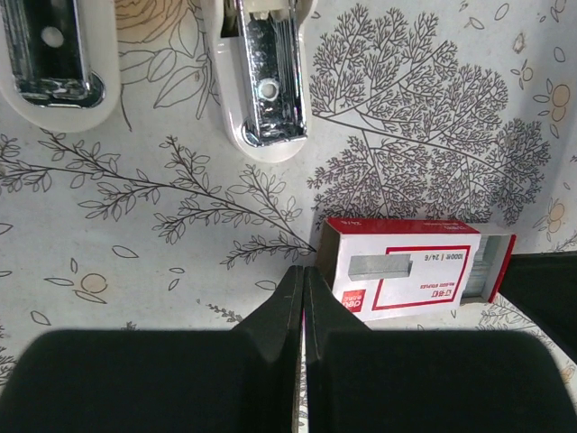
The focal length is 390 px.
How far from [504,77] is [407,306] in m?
0.10

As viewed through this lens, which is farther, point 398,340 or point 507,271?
point 507,271

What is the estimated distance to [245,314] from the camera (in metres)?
0.15

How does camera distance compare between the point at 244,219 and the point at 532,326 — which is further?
the point at 532,326

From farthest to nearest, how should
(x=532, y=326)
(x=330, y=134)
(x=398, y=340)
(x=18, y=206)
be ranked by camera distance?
(x=532, y=326)
(x=330, y=134)
(x=18, y=206)
(x=398, y=340)

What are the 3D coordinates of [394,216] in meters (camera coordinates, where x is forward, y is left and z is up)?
(0.158, -0.044, 0.000)

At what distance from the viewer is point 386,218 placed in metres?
0.16

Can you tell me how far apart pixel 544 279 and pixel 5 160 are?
19.9 centimetres

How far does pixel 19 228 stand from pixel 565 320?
202 mm

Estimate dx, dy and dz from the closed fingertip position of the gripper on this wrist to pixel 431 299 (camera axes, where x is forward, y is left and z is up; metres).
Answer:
(0.009, -0.053, -0.014)

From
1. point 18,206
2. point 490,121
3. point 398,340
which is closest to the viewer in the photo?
point 398,340

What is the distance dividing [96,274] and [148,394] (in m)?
0.11

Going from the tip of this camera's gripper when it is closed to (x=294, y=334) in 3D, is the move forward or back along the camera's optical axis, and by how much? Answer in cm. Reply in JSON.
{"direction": "back", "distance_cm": 6.7}

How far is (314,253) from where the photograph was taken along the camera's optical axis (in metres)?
0.15

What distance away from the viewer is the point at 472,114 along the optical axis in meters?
0.15

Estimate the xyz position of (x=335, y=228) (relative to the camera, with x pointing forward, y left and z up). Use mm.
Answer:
(139, -17, -4)

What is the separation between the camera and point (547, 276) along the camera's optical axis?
6.26 inches

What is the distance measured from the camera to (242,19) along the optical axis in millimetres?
98

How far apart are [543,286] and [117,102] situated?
178 mm

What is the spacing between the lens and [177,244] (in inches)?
5.23

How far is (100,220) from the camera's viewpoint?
12.3 cm

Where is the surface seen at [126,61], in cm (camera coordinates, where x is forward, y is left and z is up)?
(11.1, 4.5, 4.3)

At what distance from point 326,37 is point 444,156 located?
2.71 inches

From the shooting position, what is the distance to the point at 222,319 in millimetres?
148

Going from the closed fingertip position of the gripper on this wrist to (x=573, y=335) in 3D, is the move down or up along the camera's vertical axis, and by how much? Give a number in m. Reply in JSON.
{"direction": "down", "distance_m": 0.029}

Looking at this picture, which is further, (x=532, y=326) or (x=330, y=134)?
(x=532, y=326)

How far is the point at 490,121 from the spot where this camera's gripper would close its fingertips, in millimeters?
99
